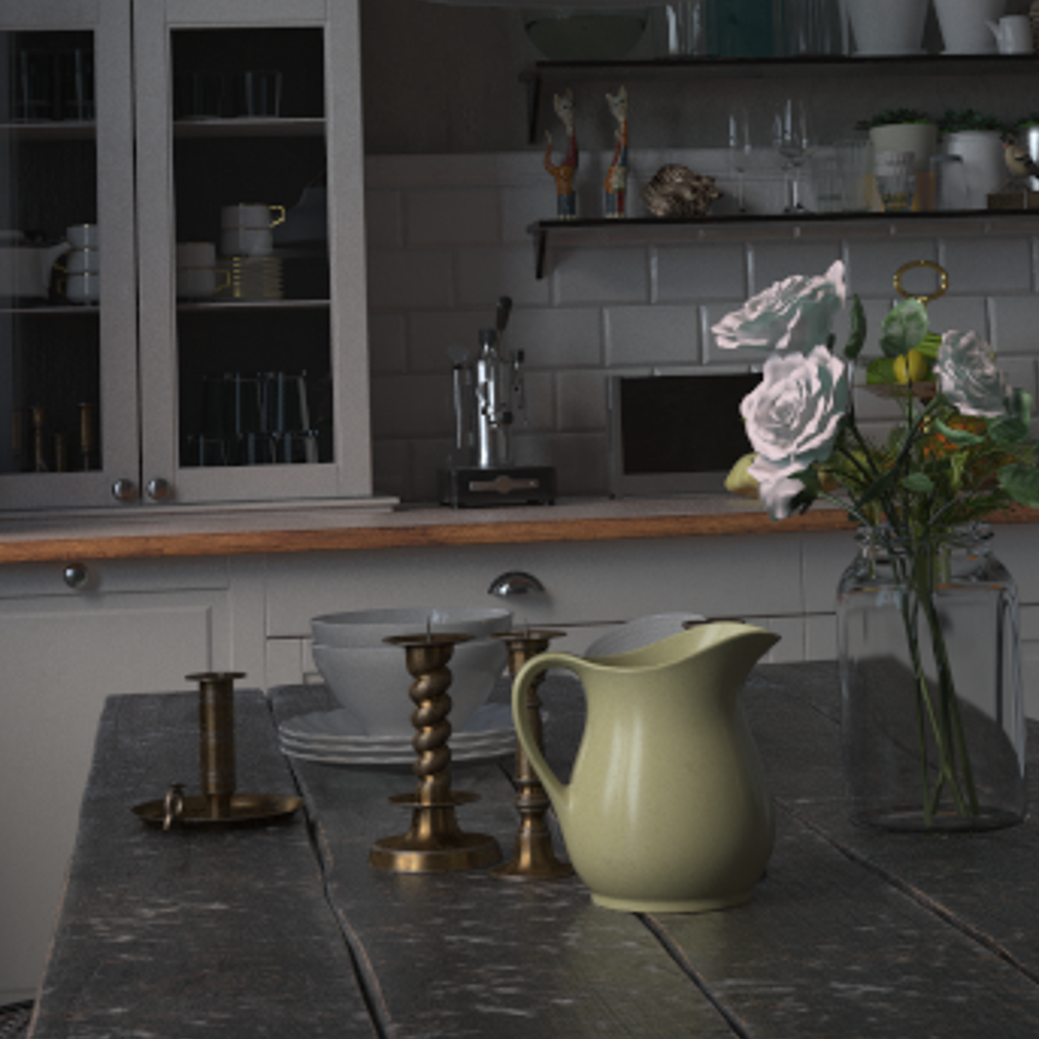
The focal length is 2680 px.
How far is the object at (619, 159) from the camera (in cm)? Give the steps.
Edge pixels: (618, 87), (617, 217)
True size ~ 24.9 cm
Size in pixels = sqrt((618 - 617)**2 + (217 - 87)**2) = 130 px
Distance from the camera = focal length * true size / size in pixels = 2680 * 24.9 / 130 = 513.3 cm
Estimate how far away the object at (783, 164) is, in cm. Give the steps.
Edge pixels: (781, 103), (790, 214)
True size ~ 21.4 cm
Size in pixels = sqrt((790 - 781)**2 + (214 - 103)**2) = 111 px
Distance from the camera = focal length * true size / size in pixels = 2680 * 21.4 / 111 = 516.7 cm
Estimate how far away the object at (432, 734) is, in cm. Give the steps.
Edge pixels: (432, 624), (429, 873)
True size ~ 17.6 cm
Size in pixels = sqrt((432 - 429)**2 + (873 - 624)**2) = 249 px
Distance from the camera = focal length * true size / size in pixels = 2680 * 17.6 / 249 = 189.4 cm
